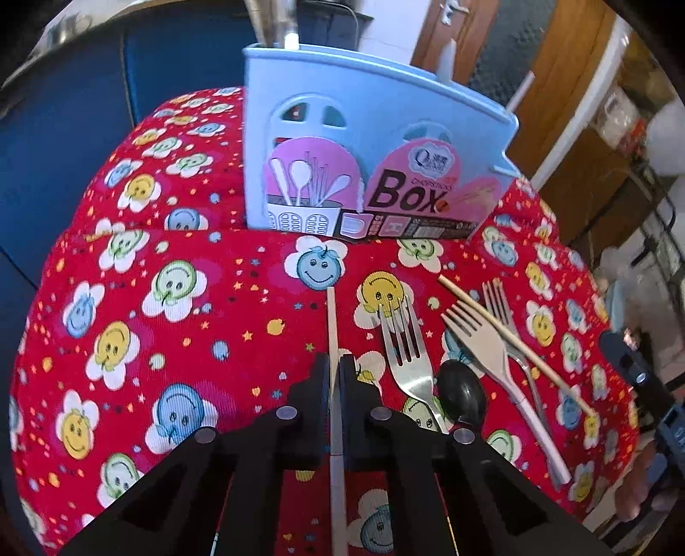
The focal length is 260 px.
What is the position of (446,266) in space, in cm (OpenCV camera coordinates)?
(7.7, -1.9, 17.4)

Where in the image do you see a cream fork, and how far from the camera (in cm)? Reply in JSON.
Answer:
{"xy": [492, 347], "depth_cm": 13.9}

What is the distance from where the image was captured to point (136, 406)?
0.095 m

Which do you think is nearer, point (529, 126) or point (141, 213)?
point (141, 213)

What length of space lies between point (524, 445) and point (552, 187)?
55.46 inches

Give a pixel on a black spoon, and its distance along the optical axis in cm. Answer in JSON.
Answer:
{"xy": [463, 391], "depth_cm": 12.3}

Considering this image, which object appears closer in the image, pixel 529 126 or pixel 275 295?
pixel 275 295

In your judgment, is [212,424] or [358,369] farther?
[358,369]

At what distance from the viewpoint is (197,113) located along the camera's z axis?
0.793 feet

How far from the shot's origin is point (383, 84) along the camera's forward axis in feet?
0.293

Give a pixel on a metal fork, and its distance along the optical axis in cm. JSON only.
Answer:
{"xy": [405, 347], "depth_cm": 13.8}

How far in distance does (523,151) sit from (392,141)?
148.8 centimetres

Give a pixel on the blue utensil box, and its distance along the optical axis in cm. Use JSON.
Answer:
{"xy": [377, 124], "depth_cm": 10.7}

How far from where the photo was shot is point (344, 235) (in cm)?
16.7

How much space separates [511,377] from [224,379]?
0.165 metres

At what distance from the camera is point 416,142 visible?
11.6 centimetres

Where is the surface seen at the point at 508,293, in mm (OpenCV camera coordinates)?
(132, 1, 172)

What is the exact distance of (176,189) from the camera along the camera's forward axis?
174 millimetres

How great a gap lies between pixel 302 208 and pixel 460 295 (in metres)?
0.113

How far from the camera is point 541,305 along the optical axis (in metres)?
0.174

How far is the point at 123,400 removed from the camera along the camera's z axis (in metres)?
0.094

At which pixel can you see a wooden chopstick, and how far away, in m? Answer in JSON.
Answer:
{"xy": [331, 317], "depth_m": 0.138}
